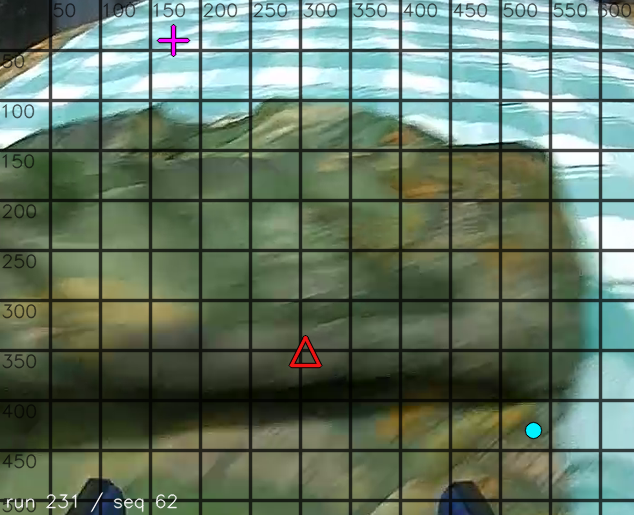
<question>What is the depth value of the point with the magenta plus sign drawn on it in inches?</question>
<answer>38.5</answer>
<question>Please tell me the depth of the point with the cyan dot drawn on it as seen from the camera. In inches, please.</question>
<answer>8.6</answer>
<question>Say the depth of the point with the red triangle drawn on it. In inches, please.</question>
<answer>8.8</answer>
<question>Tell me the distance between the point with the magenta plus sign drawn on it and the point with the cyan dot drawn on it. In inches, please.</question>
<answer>38.2</answer>
